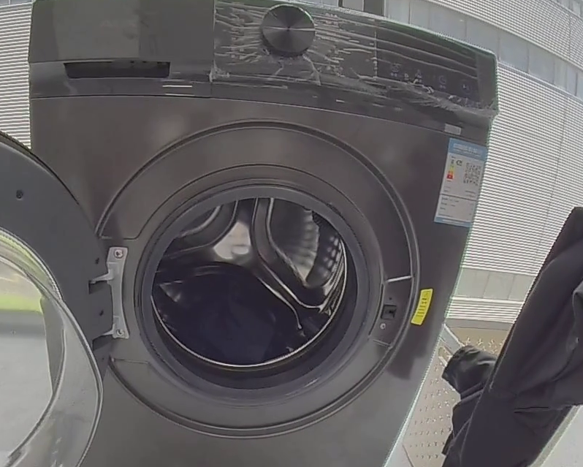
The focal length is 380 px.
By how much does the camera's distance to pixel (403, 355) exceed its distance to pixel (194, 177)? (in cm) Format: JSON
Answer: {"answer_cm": 12.9}
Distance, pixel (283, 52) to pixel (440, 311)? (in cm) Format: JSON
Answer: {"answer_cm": 41.1}
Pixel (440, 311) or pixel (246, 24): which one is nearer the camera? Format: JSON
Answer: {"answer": "pixel (246, 24)"}
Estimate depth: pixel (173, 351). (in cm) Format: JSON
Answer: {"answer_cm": 51.8}
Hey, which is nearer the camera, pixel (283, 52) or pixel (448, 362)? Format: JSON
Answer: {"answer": "pixel (283, 52)"}
